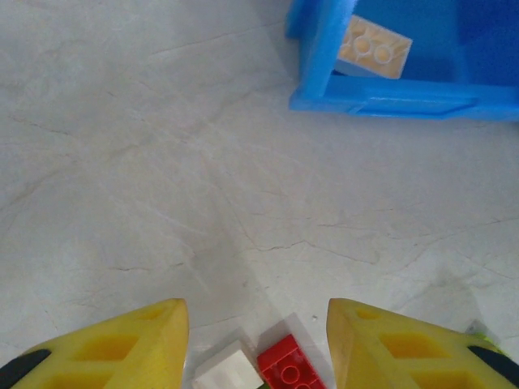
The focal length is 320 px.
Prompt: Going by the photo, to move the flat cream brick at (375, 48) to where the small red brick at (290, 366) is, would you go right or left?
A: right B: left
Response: B

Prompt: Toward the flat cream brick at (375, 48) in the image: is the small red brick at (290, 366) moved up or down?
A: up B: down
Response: A

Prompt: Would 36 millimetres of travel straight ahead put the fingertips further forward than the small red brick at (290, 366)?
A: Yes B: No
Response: B

